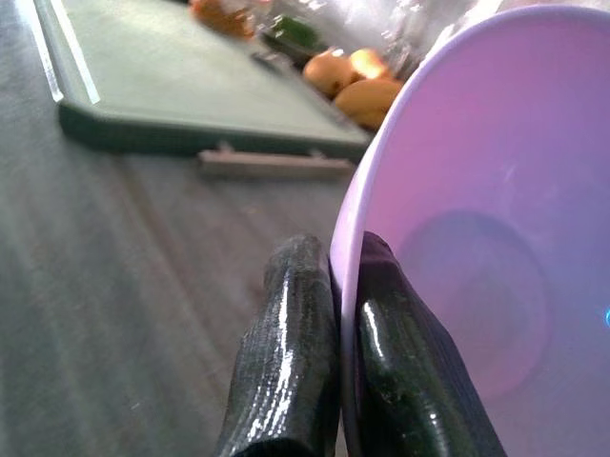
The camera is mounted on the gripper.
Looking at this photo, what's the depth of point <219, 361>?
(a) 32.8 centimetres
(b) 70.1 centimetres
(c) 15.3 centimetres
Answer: c
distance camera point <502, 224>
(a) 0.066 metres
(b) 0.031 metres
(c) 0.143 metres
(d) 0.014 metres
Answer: c
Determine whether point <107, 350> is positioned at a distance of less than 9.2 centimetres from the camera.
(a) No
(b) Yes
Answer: a
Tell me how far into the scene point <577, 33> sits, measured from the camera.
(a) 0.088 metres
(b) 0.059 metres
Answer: a
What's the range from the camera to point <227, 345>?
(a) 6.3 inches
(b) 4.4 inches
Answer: a
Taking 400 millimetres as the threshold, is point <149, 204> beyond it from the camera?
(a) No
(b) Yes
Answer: a
